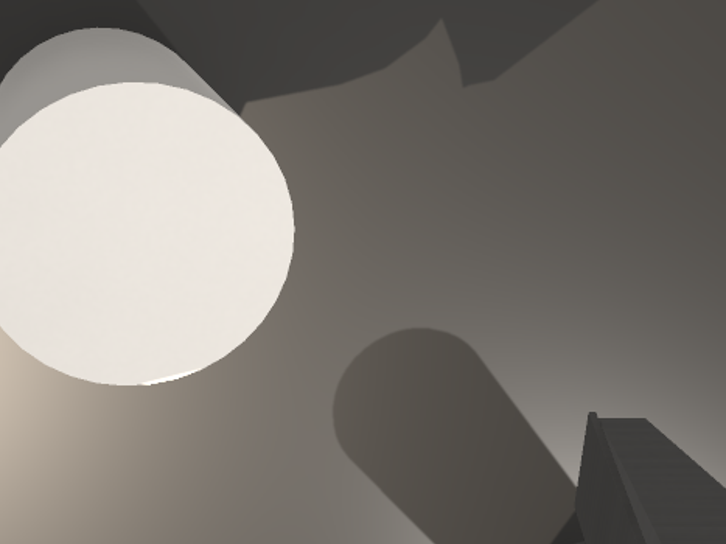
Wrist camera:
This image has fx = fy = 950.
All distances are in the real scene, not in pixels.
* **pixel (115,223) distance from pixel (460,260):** 0.084 m
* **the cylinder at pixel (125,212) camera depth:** 0.102 m
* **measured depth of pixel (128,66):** 0.108 m
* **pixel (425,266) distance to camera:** 0.171 m
